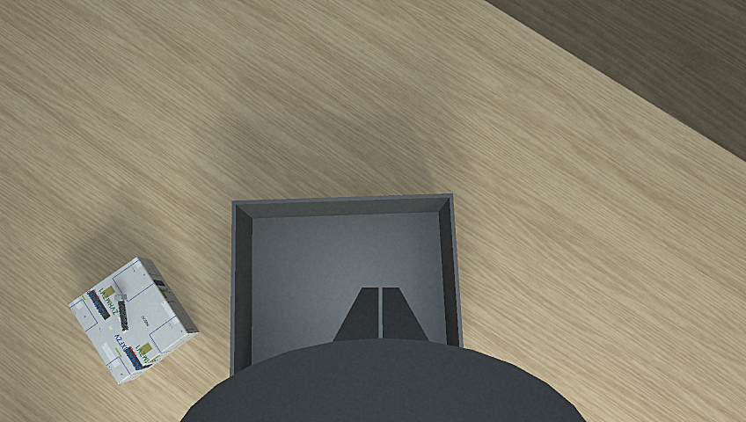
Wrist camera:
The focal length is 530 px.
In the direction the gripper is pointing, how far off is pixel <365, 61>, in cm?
43.5

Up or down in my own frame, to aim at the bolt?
down

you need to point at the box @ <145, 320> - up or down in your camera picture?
down

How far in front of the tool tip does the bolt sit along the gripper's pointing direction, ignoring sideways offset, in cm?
23.6

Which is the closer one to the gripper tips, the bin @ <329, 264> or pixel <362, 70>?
bin

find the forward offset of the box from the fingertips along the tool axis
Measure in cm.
23.6

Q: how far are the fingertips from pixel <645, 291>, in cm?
44.5

